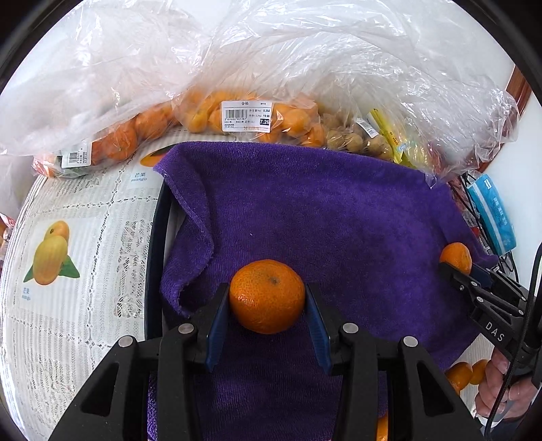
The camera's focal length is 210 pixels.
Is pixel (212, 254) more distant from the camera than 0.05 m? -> yep
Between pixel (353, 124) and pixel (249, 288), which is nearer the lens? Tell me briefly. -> In the comparison between pixel (249, 288) and pixel (353, 124), the closer to the camera is pixel (249, 288).
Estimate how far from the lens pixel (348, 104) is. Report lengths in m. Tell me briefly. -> Pixel (348, 104) has a depth from the camera of 0.207 m.
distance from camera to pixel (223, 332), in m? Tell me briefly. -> The camera sees pixel (223, 332) at a depth of 0.088 m.
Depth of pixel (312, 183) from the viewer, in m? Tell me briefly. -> The z-distance from the camera to pixel (312, 183) is 0.190 m.
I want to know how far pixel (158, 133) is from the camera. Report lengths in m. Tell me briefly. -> The camera sees pixel (158, 133) at a depth of 0.196 m.
